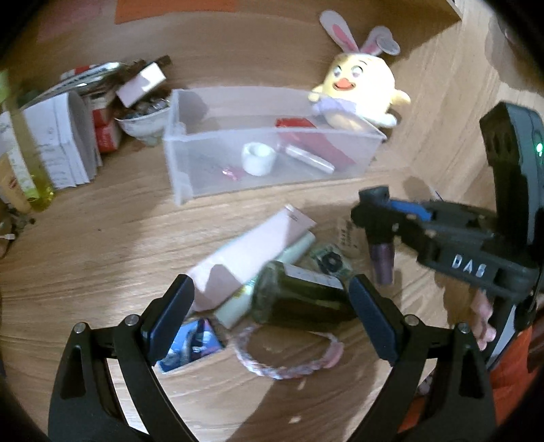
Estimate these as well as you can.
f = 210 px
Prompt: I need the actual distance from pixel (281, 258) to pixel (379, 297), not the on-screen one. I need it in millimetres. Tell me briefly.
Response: Looks like 90 millimeters.

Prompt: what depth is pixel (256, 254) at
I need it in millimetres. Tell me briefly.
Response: Depth: 156 millimeters.

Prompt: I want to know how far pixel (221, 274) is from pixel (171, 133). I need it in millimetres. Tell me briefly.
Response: Straight line: 123 millimeters.

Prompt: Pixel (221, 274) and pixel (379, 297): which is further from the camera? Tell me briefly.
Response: The more distant is pixel (221, 274).

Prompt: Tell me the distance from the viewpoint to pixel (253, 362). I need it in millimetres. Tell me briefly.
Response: Looks like 110 millimeters.

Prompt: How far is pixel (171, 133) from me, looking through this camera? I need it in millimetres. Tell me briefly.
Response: I'd say 150 millimeters.

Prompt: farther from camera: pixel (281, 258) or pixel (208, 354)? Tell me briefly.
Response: Pixel (281, 258) is further.

